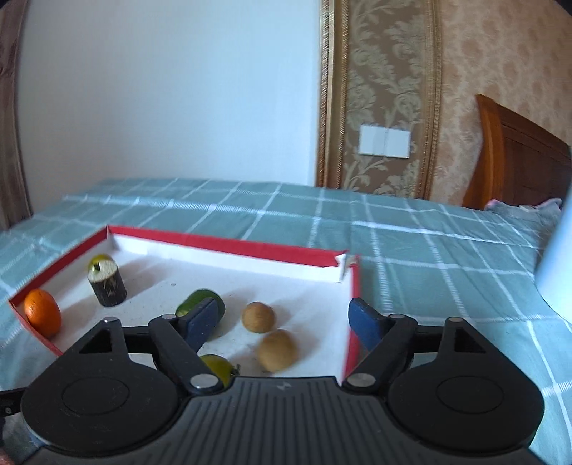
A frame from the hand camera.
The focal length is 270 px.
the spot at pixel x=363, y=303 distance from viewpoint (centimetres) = 12.3
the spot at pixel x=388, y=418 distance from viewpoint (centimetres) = 4.3
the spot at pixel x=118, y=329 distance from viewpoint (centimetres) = 7.6
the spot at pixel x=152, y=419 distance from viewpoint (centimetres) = 4.0
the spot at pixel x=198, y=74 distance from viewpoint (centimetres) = 67.7
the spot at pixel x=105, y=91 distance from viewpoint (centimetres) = 65.4
